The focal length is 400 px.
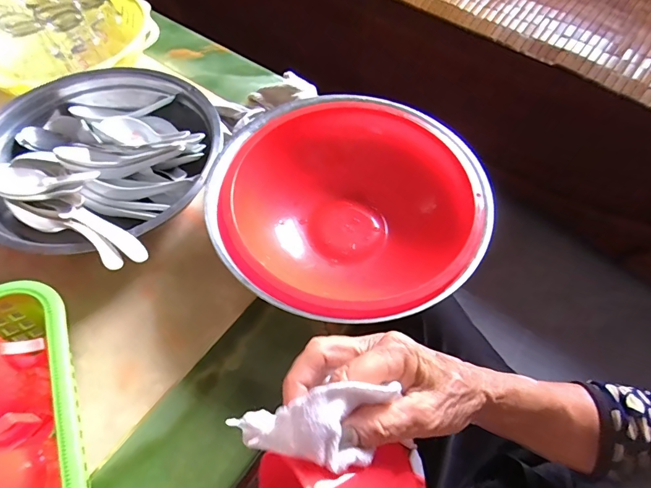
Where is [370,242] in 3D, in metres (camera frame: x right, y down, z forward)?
(0.050, -0.002, 0.443)

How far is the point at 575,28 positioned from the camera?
754mm

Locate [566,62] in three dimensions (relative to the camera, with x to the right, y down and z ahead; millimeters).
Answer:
(448, -338, 731)

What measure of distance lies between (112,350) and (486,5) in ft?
2.953

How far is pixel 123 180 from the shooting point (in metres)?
0.439

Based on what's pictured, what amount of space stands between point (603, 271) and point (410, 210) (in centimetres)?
80.0

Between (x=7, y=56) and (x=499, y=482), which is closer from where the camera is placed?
(x=499, y=482)

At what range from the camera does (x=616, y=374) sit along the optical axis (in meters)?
0.939

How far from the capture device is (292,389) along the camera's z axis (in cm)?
24.4

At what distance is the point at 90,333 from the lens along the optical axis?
38.8cm

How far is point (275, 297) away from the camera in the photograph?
1.113ft

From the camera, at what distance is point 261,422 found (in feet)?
0.738

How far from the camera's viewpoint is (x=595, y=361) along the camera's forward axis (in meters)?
0.943

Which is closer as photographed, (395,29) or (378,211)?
(378,211)

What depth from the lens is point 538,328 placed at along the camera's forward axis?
0.945 metres

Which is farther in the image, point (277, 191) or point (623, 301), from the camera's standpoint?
point (623, 301)

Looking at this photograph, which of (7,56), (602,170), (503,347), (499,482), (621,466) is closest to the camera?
(621,466)

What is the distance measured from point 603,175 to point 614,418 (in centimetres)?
72.0

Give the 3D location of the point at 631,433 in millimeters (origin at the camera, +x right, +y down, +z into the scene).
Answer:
(224, 139, 287)

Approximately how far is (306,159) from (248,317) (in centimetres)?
18.4

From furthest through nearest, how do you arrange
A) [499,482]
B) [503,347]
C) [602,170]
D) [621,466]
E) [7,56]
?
[503,347] → [602,170] → [7,56] → [499,482] → [621,466]

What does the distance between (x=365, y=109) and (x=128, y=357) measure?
35.7 cm

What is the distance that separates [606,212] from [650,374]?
0.408m
